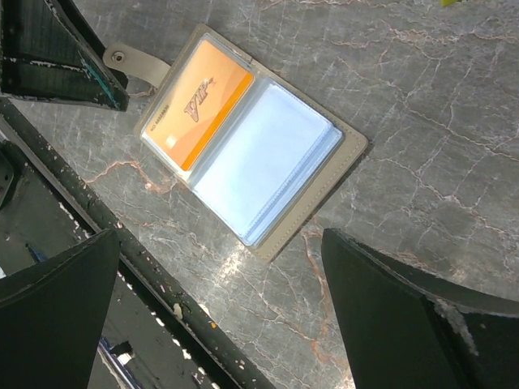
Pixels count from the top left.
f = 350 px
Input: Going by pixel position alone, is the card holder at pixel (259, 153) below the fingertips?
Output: No.
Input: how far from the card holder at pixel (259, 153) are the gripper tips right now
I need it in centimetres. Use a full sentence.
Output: The Euclidean distance from the gripper fingertips to the card holder at pixel (259, 153) is 9.9 cm.
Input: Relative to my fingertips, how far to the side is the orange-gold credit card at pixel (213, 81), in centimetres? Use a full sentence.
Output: In the left-right direction, the orange-gold credit card at pixel (213, 81) is displaced from the claw by 0.6 cm left.
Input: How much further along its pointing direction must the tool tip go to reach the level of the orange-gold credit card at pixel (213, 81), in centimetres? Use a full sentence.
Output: The approach-axis offset between the TCP and the orange-gold credit card at pixel (213, 81) is 14.4 cm.
